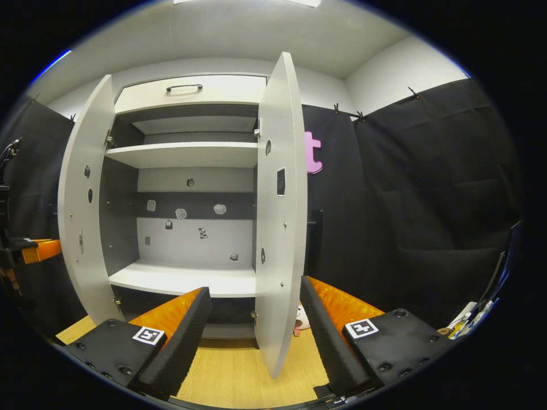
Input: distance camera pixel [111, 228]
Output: 0.225 m
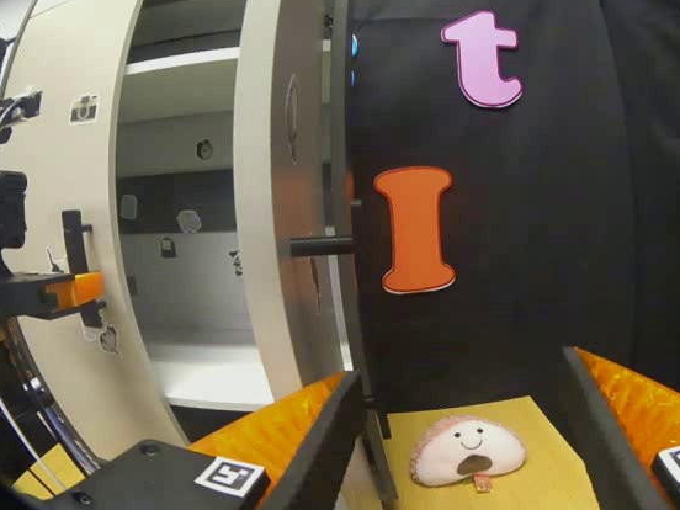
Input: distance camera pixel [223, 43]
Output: 0.331 m
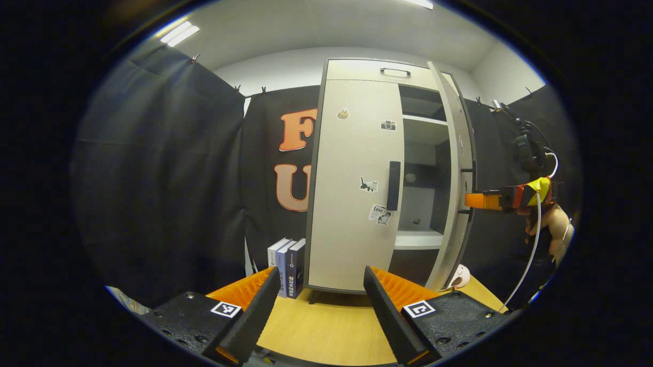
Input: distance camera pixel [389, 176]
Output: 0.434 m
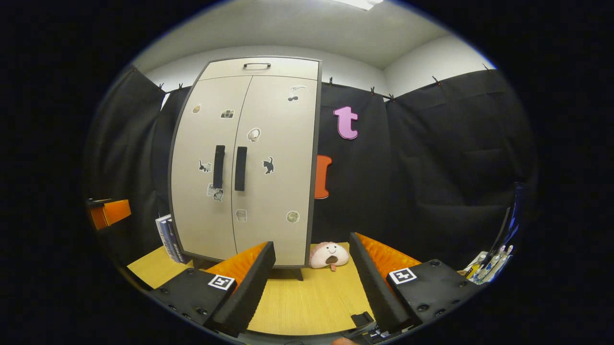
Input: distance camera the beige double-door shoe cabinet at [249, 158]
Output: 0.478 m
